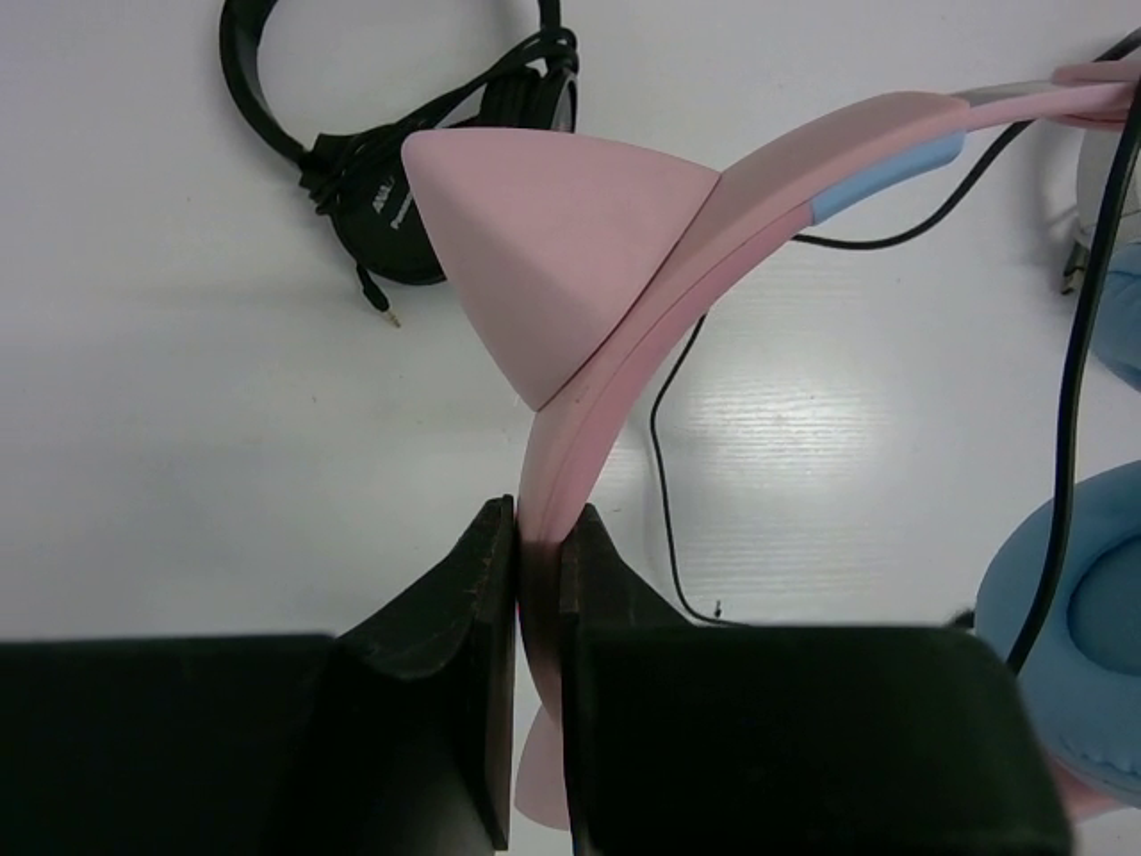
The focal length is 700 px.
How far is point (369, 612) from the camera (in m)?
0.335
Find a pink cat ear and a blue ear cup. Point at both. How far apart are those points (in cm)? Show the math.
Pink cat ear: at (553, 227), depth ≈ 10.5 cm
Blue ear cup: at (1079, 678), depth ≈ 15.3 cm
Difference across the image ≈ 14.3 cm
Depth difference = 15.3 − 10.5 = 4.8 cm
Straight-line distance = √(difference across the image² + depth difference²) = √(14.3² + 4.8²) = 15.1 cm
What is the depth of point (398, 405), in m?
0.335
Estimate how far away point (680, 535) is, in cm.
36.2
